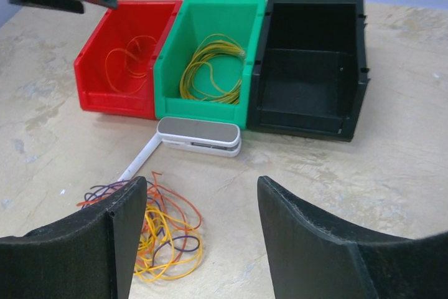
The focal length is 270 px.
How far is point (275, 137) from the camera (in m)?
0.35
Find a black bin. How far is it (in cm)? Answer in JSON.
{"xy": [310, 71], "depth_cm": 39.3}
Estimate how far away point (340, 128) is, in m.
0.30
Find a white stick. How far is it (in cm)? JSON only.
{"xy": [154, 142], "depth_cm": 36.6}
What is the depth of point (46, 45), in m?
0.53
